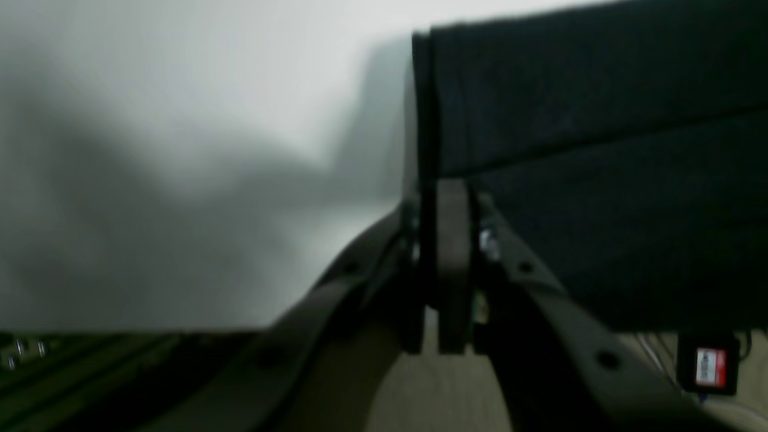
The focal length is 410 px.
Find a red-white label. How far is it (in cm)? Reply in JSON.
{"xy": [710, 358], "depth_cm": 83.7}
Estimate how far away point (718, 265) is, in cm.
19.8
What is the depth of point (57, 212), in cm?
28.9
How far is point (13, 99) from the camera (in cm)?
28.4
